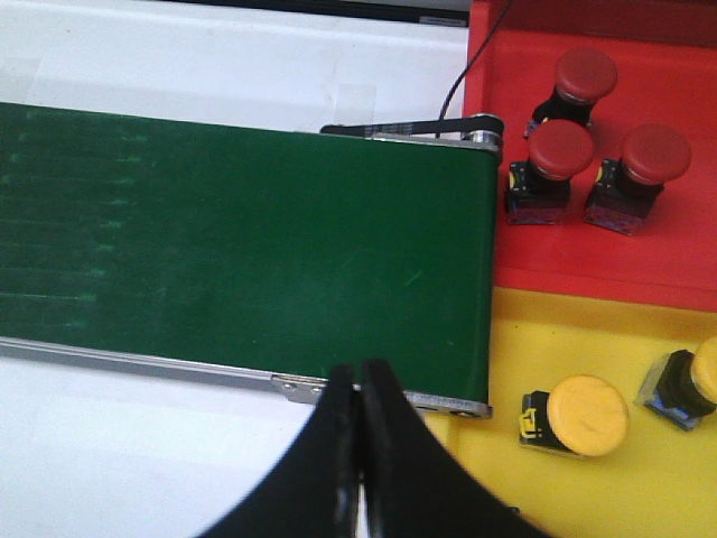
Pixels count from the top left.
Suppose a hand presses on the camera-view right side of the cap located at [586, 408] and shoves it sideways; will the cap located at [586, 408] go away from the gripper or toward the gripper?
(1) away from the gripper
(2) toward the gripper

2

Which vertical edge of the frame is not the closest one to the yellow tray located at [651, 490], left or right?
(1) right
(2) left

2

